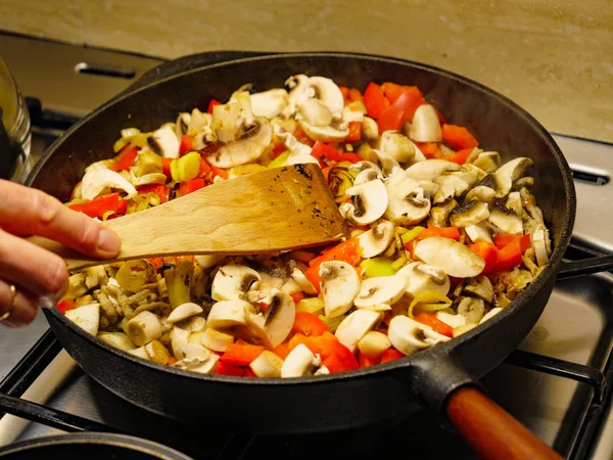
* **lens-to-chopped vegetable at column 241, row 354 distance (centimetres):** 55.2
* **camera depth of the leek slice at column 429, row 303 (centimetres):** 58.0
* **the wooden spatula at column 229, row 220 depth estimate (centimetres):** 57.8
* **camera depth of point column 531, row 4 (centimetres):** 68.9
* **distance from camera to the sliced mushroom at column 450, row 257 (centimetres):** 58.5
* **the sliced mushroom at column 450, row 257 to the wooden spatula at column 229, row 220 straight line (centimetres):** 12.3
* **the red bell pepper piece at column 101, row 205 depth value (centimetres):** 64.0
